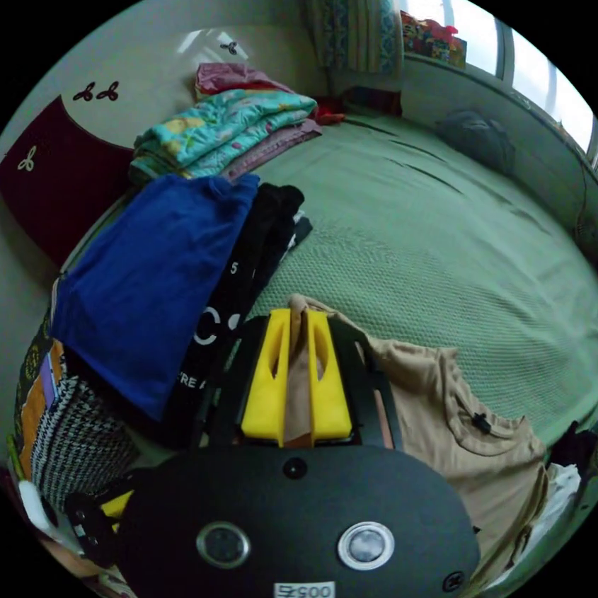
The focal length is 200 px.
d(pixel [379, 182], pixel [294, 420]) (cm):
58.0
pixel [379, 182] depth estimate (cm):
46.9
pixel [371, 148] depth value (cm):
59.9
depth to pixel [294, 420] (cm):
22.8
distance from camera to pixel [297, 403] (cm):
23.7
